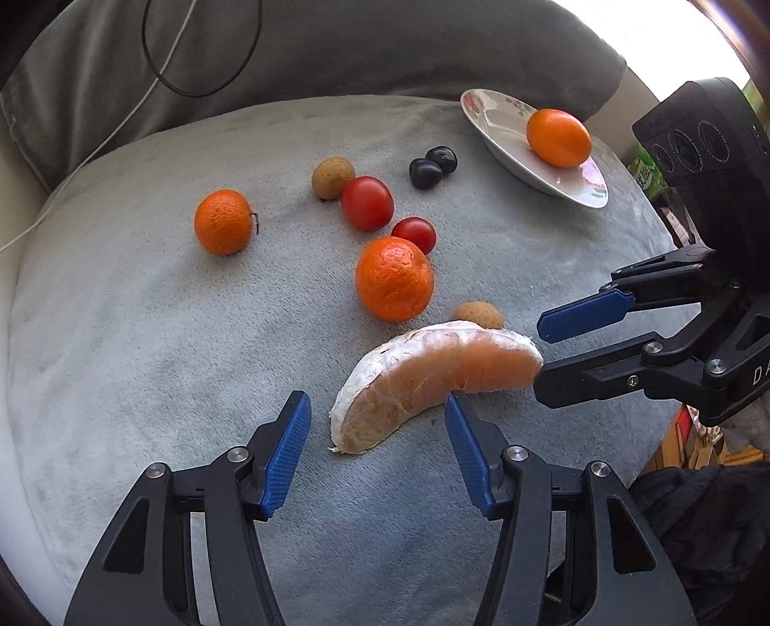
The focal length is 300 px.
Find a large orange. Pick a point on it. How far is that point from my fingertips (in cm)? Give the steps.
Where the fingertips would meet: pixel (378, 396), depth ≈ 13.1 cm
Large orange: pixel (394, 275), depth ≈ 12.7 cm
Ahead = object depth - fingertip depth = 12.7 - 13.1 = -0.4 cm
Right of the fingertips ≈ 0.7 cm
Down from the fingertips ≈ -5.4 cm
Straight-line distance = √(ahead² + right² + down²) = √((-0.4)² + 0.7² + (-5.4)²) = 5.5 cm
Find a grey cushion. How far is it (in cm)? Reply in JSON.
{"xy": [150, 348], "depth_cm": 12.3}
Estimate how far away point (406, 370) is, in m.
0.12
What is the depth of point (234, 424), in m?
0.12
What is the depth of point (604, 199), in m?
0.21
